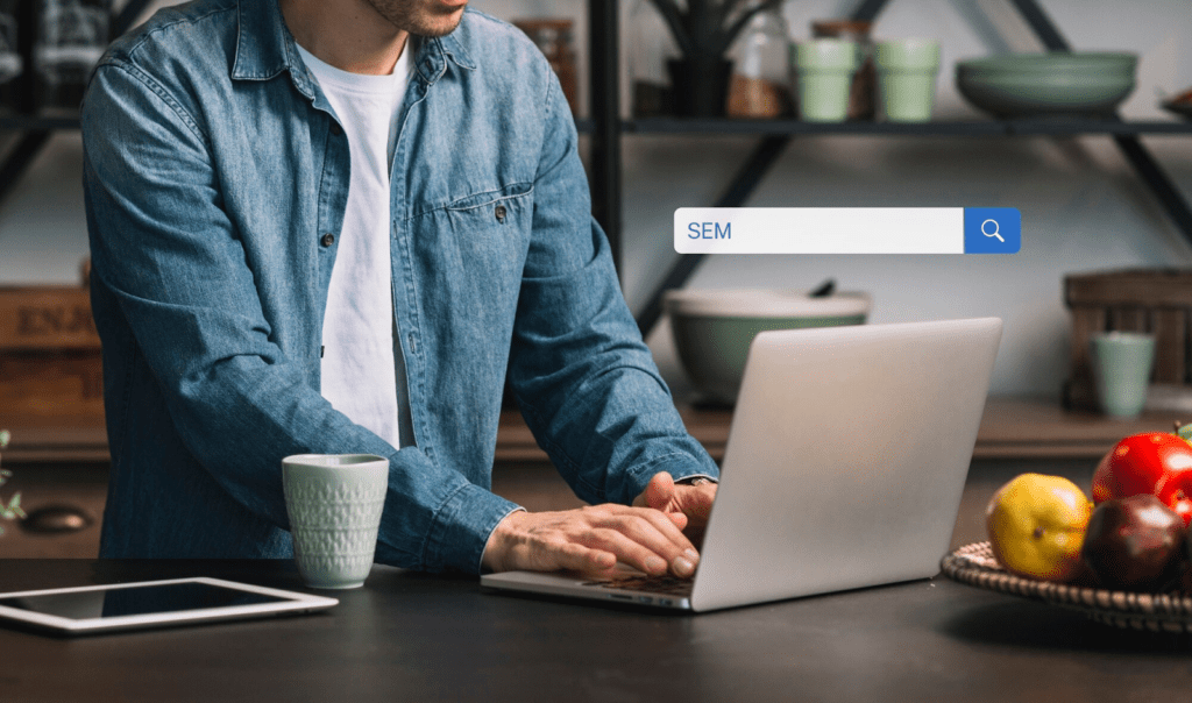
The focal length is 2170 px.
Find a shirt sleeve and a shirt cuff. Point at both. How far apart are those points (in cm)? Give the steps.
Shirt sleeve: at (233, 331), depth ≈ 181.8 cm
Shirt cuff: at (465, 530), depth ≈ 170.7 cm
Offset in the image plane ≈ 25.5 cm
Depth offset = 181.8 - 170.7 = 11.1 cm
Distance = √(offset in the image plane² + depth offset²) = √(25.5² + 11.1²) = 27.8 cm
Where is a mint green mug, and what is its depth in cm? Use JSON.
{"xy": [334, 515], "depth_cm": 162.4}
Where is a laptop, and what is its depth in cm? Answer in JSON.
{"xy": [828, 468], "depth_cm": 155.8}
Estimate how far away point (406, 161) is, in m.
2.068
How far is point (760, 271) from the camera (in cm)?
352.1
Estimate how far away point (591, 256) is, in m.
2.174
